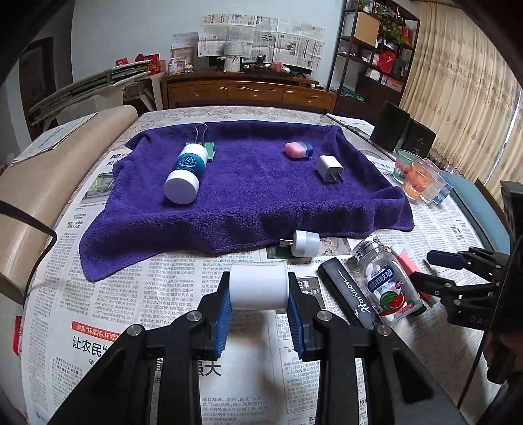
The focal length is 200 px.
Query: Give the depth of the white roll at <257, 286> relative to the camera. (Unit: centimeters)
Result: Around 10 centimeters.
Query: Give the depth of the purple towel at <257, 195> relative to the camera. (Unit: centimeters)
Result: Around 22 centimeters.
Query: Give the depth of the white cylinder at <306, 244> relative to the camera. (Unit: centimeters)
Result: Around 16 centimeters.
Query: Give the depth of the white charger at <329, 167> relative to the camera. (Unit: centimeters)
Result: Around 23 centimeters.
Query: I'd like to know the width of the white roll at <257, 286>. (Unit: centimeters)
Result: Around 3 centimeters.
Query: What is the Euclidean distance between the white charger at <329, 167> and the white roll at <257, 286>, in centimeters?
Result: Around 19 centimeters.
